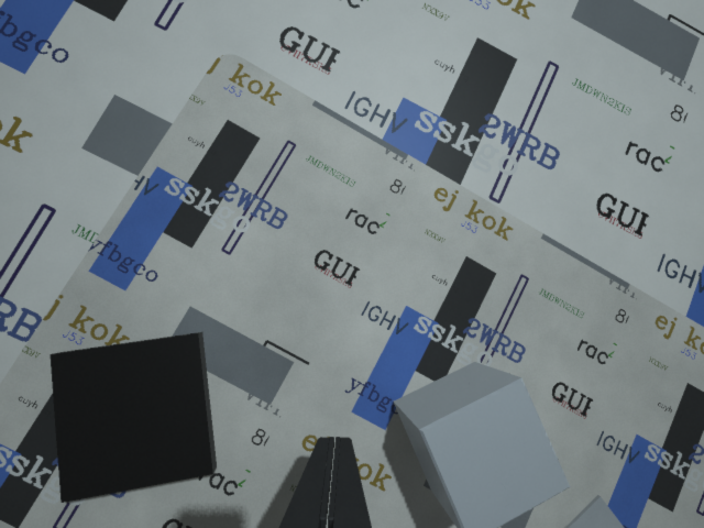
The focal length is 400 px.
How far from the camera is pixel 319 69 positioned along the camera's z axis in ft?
0.80

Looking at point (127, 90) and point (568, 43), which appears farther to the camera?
point (568, 43)

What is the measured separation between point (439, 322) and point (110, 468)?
190 millimetres

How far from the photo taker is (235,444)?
0.22 metres

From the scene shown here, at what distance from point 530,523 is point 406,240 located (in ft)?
0.59

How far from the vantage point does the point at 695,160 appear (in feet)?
0.89

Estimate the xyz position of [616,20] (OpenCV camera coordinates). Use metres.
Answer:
(0.182, -0.168, 0.274)

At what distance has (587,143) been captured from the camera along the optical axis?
0.26 metres

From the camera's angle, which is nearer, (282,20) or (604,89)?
(282,20)

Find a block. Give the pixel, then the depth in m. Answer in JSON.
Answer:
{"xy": [482, 446], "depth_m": 0.179}

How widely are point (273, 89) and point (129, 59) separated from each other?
3.30 inches

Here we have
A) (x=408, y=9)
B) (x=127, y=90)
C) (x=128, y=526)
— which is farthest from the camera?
(x=408, y=9)

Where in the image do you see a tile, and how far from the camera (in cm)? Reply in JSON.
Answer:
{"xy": [132, 416], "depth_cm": 20.4}

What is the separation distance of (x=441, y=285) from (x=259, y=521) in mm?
166

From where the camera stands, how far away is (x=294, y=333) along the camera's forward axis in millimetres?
227

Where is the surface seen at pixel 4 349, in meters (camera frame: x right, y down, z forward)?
(-0.182, 0.045, 0.209)

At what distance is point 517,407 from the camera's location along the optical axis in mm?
183

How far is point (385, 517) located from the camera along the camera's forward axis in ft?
0.73

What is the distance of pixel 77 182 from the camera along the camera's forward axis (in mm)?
222
